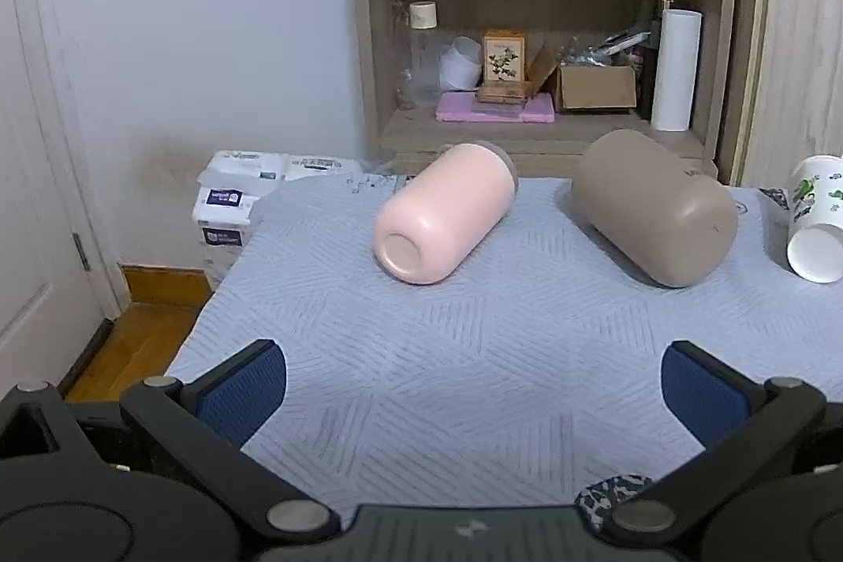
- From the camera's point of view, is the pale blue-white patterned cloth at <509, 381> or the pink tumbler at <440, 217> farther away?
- It's the pink tumbler.
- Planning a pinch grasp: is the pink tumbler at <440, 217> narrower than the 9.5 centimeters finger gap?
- Yes
